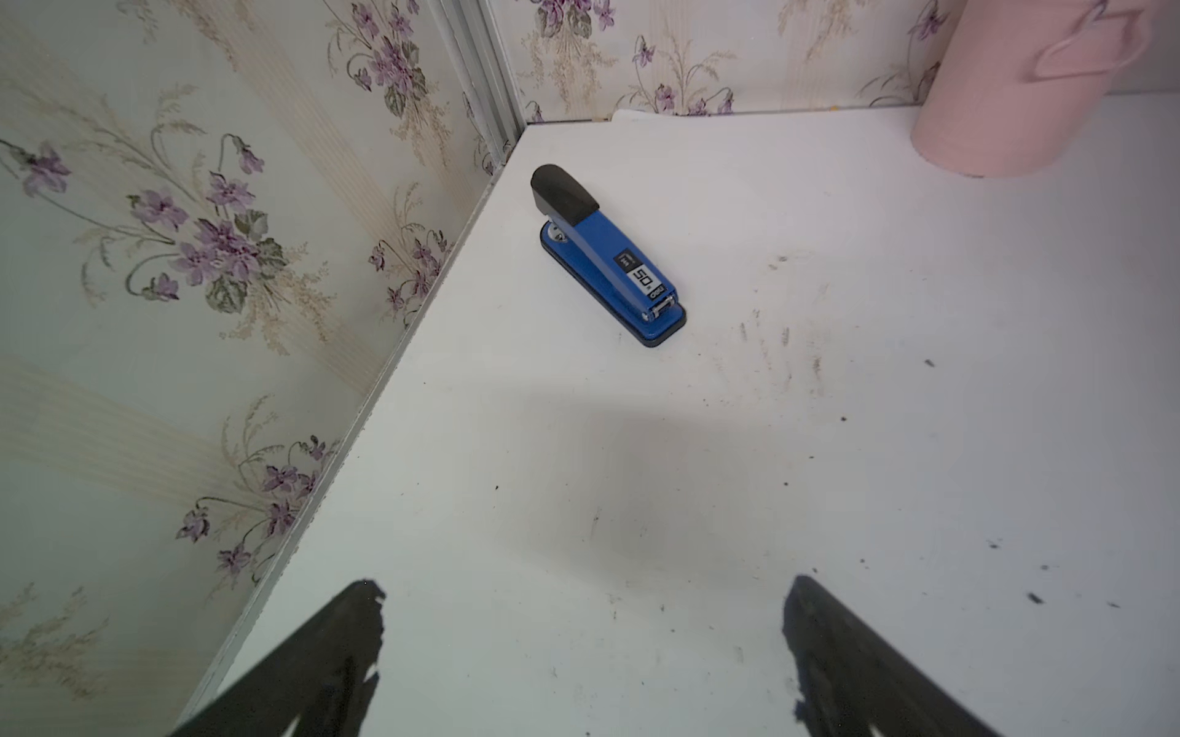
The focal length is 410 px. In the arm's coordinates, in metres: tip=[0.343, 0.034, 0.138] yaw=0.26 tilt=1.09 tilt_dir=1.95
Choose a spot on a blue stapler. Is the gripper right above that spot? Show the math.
Blue stapler: pixel (600, 257)
Where the gripper would land: (640, 634)
Gap right in the image ~ -0.006 m
Gap up in the image ~ 0.196 m
Image right, in the arm's axes = (cos(yaw), sin(yaw)) = (cos(0.26), sin(0.26)) = (0.966, 0.257)
Image up, in the arm's axes = (-sin(yaw), cos(yaw)) = (-0.257, 0.966)
Move = gap right * image right + gap up * image up = -0.006 * (0.966, 0.257) + 0.196 * (-0.257, 0.966) = (-0.056, 0.188) m
Target = tip + move = (0.343, 0.034) + (-0.056, 0.188) = (0.287, 0.222) m
Distance to move = sqrt((-0.056)**2 + 0.188**2) = 0.196 m
Lined up (within 0.02 m)? 0.196 >= 0.02, so no
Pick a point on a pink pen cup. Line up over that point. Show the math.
Pink pen cup: pixel (1034, 57)
Where the gripper would land: (640, 634)
Gap right in the image ~ 0.253 m
Gap up in the image ~ 0.255 m
Image right, in the arm's axes = (cos(yaw), sin(yaw)) = (cos(0.26), sin(0.26)) = (0.966, 0.257)
Image up, in the arm's axes = (-sin(yaw), cos(yaw)) = (-0.257, 0.966)
Move = gap right * image right + gap up * image up = 0.253 * (0.966, 0.257) + 0.255 * (-0.257, 0.966) = (0.179, 0.311) m
Target = tip + move = (0.343, 0.034) + (0.179, 0.311) = (0.522, 0.345) m
Distance to move = sqrt(0.179**2 + 0.311**2) = 0.359 m
Lined up before moving (within 0.02 m)? 0.359 >= 0.02, so no
